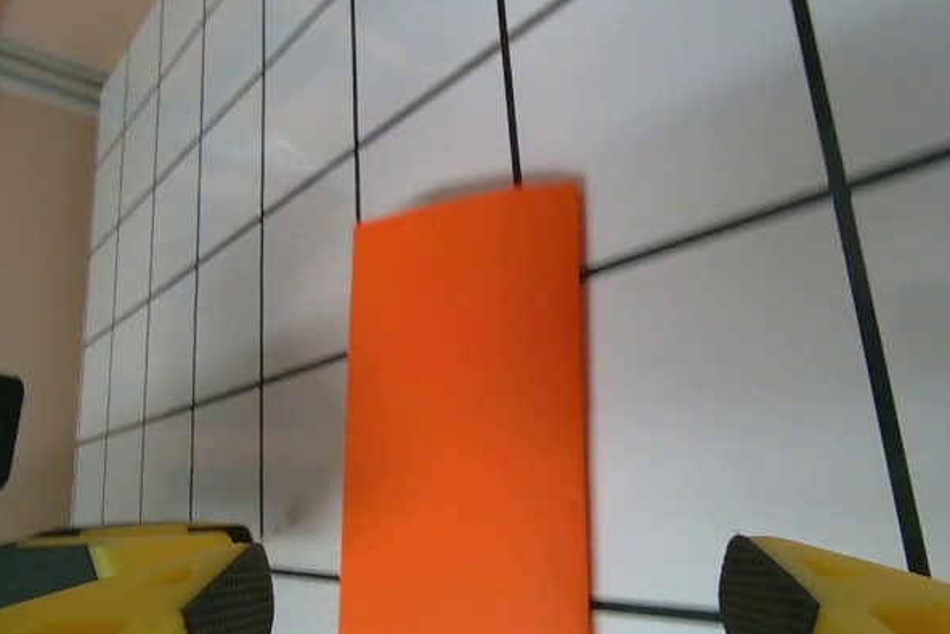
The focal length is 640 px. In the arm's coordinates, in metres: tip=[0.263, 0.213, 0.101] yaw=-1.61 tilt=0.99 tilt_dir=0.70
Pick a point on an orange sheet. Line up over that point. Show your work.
Orange sheet: pixel (467, 565)
Spot straight below the gripper: (765, 526)
Gap right in the picture: about -0.098 m
Gap up in the picture: about -0.017 m
Picture right, in the arm's axes = (cos(yaw), sin(yaw)) = (cos(-1.61), sin(-1.61)) = (-0.039, -0.999)
Picture up, in the arm's axes = (-sin(yaw), cos(yaw)) = (0.999, -0.039)
Move = gap right * picture right + gap up * picture up = -0.098 * (-0.039, -0.999) + (-0.017) * (0.999, -0.039) = (-0.013, 0.099) m
Goal = tip + move = (0.263, 0.213) + (-0.013, 0.099) = (0.250, 0.312) m
Distance to move = sqrt((-0.013)^2 + 0.099^2) = 0.100 m
Lined up to begin with (within 0.02 m)? 0.100 >= 0.02, so no
